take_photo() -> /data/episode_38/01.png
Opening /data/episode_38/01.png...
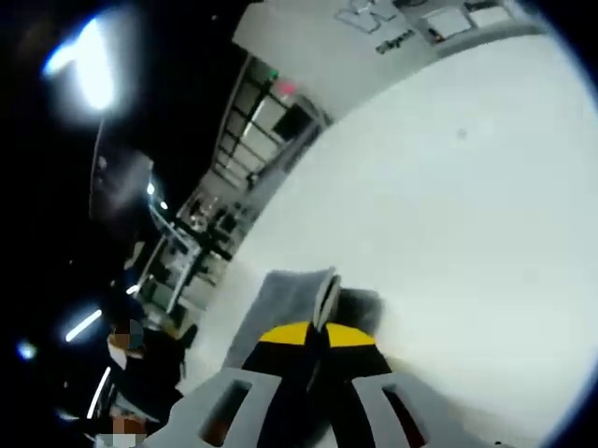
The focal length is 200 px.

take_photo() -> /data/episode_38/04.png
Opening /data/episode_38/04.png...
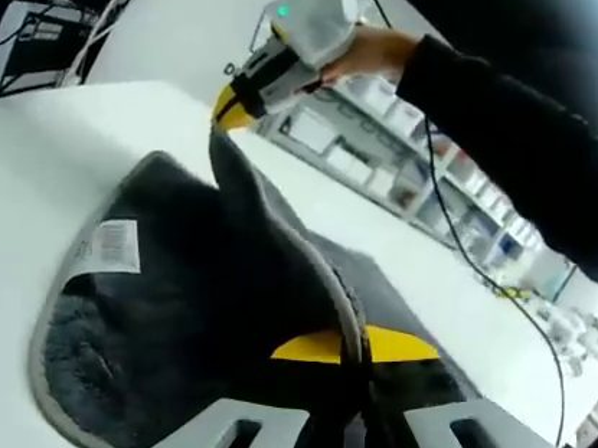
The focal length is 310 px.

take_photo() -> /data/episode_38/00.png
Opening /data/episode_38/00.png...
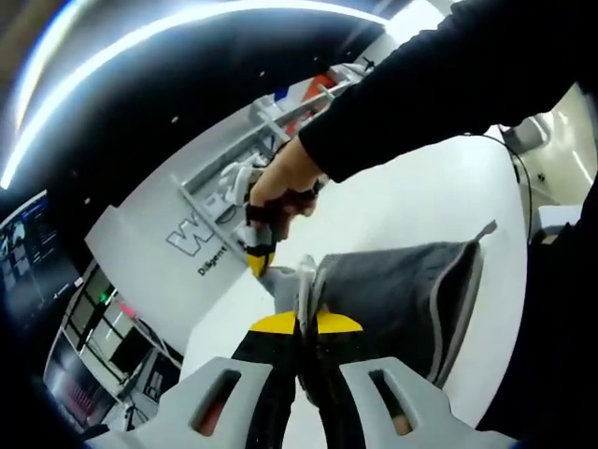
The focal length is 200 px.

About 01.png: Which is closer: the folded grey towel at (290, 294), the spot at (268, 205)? the folded grey towel at (290, 294)
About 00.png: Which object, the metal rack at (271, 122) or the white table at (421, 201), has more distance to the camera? the metal rack
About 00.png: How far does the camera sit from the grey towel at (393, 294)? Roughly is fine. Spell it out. two hundred twelve millimetres
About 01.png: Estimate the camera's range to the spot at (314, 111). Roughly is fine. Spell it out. two thousand two hundred fifty-nine millimetres
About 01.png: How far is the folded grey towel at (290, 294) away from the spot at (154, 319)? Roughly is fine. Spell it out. five thousand seven hundred sixty-nine millimetres
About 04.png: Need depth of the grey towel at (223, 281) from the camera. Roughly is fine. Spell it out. two hundred twenty-four millimetres
